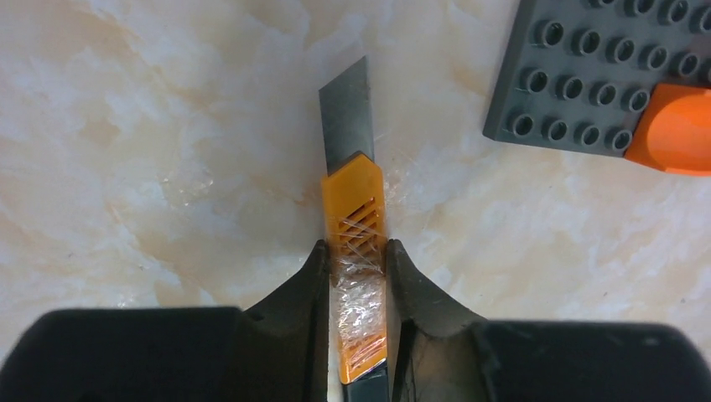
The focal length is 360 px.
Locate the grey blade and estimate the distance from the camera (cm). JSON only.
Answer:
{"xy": [345, 117], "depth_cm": 13.2}

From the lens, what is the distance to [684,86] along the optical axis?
0.137 meters

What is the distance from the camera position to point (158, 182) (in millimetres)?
128

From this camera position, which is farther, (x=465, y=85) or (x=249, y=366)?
(x=465, y=85)

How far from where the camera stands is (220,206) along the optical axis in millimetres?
136

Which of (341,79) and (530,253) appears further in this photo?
(530,253)

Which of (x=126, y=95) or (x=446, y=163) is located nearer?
(x=126, y=95)

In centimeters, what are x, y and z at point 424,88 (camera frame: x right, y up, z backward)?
(2.4, 4.2, -13.5)

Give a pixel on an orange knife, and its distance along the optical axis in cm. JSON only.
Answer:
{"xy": [356, 209], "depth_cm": 13.3}

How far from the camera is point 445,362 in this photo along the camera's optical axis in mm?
51

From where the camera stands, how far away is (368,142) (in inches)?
5.41

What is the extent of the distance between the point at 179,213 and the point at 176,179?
1.4cm

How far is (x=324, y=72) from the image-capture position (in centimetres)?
12.5

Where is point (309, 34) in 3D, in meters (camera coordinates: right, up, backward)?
(-0.017, 0.055, -0.119)

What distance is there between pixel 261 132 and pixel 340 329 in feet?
0.281

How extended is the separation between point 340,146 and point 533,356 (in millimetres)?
111

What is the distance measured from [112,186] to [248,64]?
0.064 metres

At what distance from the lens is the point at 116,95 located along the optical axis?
114mm

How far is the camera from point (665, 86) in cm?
14.1
